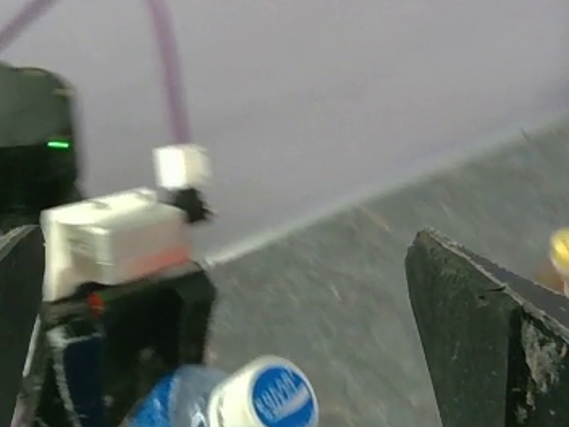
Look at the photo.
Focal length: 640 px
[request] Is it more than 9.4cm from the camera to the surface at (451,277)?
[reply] yes
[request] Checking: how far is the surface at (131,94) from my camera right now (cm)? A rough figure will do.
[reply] Approximately 77cm.
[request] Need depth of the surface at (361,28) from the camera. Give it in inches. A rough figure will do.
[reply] Estimated at 32in.
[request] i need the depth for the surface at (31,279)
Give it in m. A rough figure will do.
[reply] 0.14m or so.
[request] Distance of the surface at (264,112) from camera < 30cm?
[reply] no
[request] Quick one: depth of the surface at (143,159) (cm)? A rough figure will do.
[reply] It's roughly 82cm from the lens.
